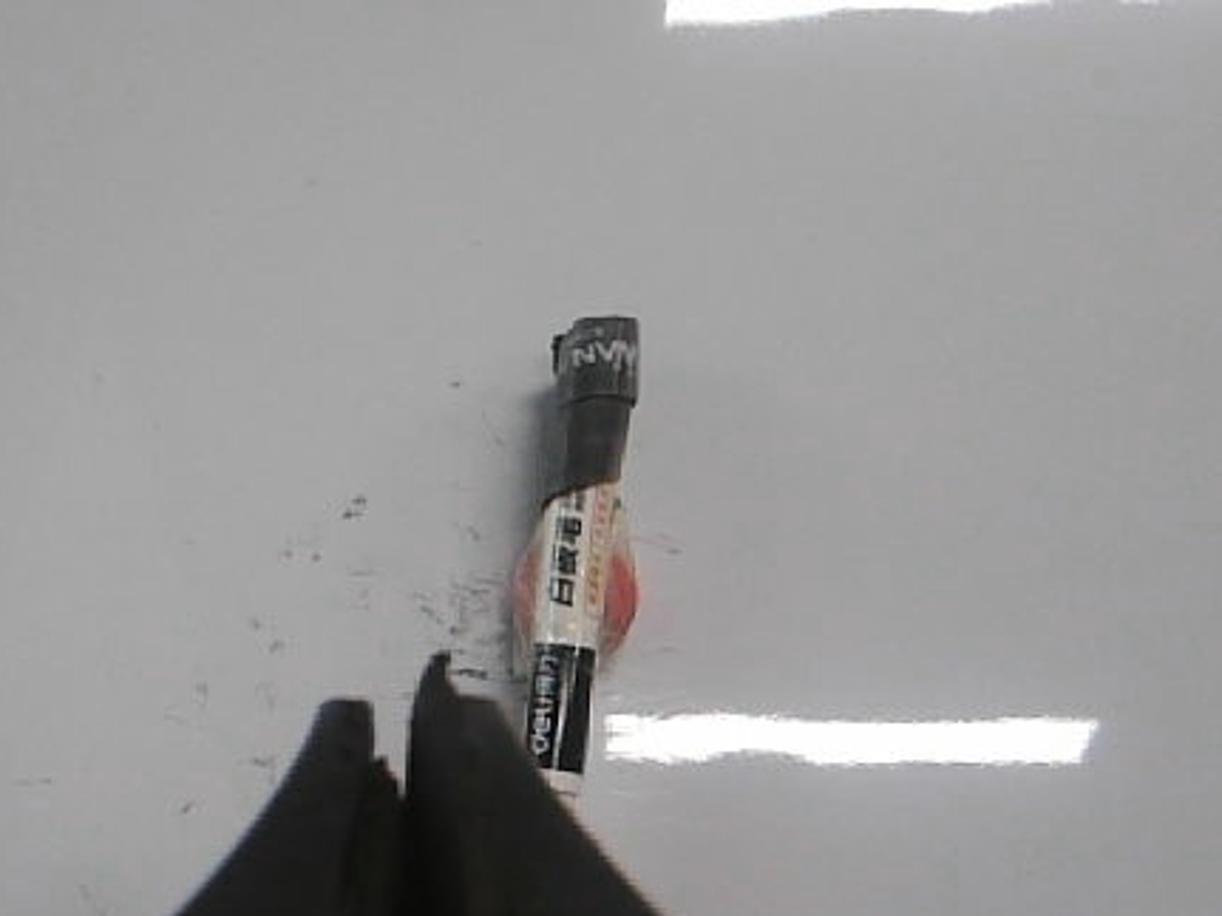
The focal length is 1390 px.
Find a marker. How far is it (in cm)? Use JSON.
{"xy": [574, 579], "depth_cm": 31.5}
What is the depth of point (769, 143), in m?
0.365
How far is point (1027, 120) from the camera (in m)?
0.361
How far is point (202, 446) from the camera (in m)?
0.358
